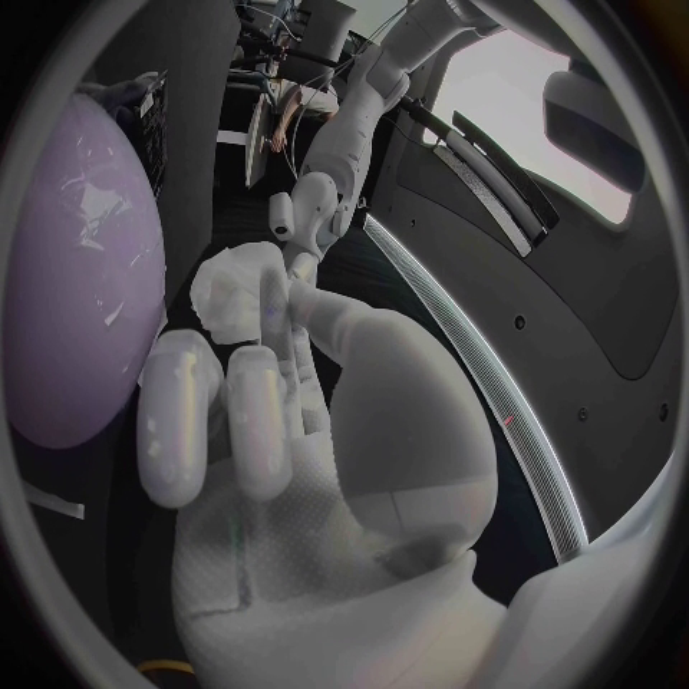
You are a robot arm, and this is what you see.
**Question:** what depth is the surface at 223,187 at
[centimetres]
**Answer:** about 192.9 cm

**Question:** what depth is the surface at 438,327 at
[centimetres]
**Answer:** about 155.7 cm

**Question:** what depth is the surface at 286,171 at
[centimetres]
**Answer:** about 203.0 cm

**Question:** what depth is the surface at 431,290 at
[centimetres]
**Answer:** about 165.7 cm

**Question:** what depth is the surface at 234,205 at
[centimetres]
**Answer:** about 172.5 cm

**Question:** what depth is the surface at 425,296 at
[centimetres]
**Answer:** about 172.1 cm

